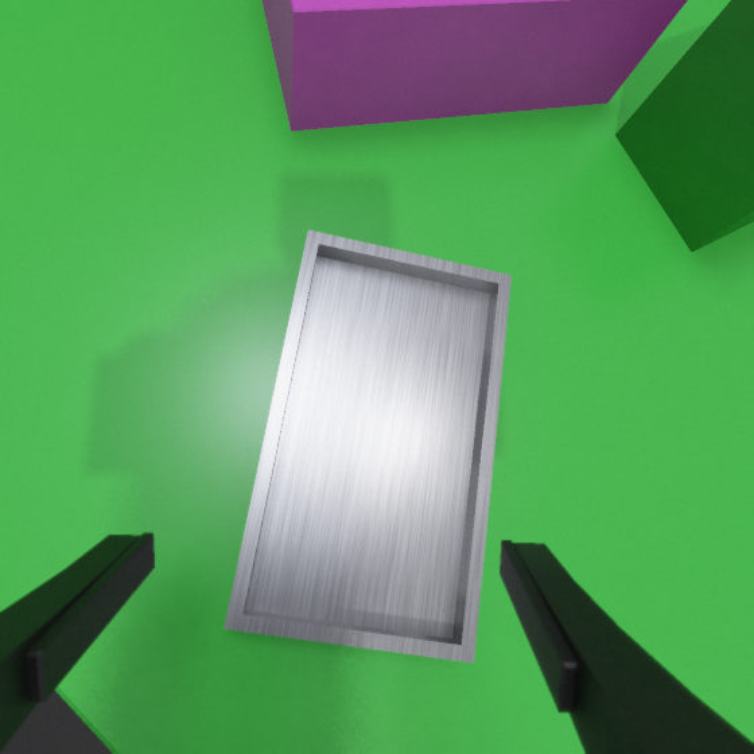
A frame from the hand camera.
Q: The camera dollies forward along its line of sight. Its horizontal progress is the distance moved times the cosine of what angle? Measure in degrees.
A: 73
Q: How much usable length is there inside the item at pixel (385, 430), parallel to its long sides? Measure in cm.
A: 12.4
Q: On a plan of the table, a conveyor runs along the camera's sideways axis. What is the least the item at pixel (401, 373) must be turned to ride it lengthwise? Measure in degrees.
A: 81
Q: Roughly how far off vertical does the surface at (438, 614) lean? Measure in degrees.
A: 90
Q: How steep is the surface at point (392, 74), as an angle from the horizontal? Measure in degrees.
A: 90
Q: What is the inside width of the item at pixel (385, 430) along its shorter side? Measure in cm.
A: 6.8
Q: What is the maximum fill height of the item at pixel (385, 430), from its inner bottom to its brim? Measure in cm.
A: 0.9
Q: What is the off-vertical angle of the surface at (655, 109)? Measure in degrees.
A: 0
